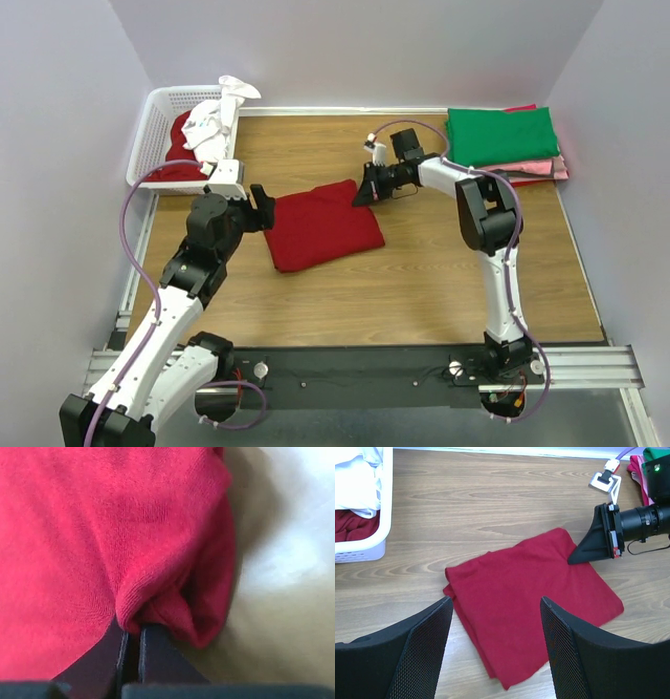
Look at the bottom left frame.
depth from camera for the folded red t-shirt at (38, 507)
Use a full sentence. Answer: From where the picture was taken, the folded red t-shirt at (38, 507) is about 16.9 centimetres away.
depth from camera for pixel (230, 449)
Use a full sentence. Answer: From where the picture was taken, pixel (230, 449) is about 11.8 centimetres away.
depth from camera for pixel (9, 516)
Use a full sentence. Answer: From where the picture was taken, pixel (9, 516) is about 18.8 centimetres away.
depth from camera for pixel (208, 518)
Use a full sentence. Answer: From where the picture was taken, pixel (208, 518) is about 11.0 centimetres away.
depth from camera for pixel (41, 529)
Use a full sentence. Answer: From where the picture was taken, pixel (41, 529) is about 17.0 centimetres away.
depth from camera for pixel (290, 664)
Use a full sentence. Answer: From where the picture was taken, pixel (290, 664) is about 11.7 centimetres away.
